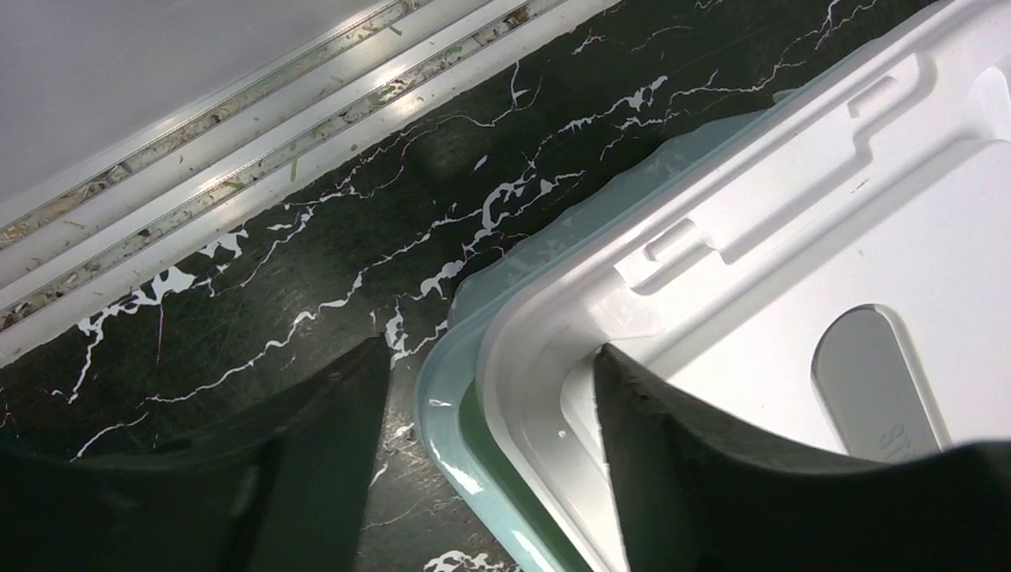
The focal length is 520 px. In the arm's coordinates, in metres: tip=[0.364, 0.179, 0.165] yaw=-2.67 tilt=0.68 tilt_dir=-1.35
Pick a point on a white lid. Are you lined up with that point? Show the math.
White lid: at (844, 213)
Going straight down, the gripper lands at: (488, 352)
Offset right in the picture ≈ 0.107 m
Offset up in the picture ≈ 0.040 m
Picture right, in the arm's axes = (cos(yaw), sin(yaw)) = (cos(-2.67), sin(-2.67)) = (-0.891, -0.454)
Picture up, in the arm's axes = (-sin(yaw), cos(yaw)) = (0.454, -0.891)
Move = offset right × picture right + offset up × picture up = 0.107 × (-0.891, -0.454) + 0.040 × (0.454, -0.891) = (-0.077, -0.084) m
New position = tip + move = (0.364, 0.179) + (-0.077, -0.084) = (0.287, 0.095) m
Distance to move = √((-0.077)² + (-0.084)²) = 0.114 m
Lined up (within 0.02 m)? 0.114 ≥ 0.02, so no
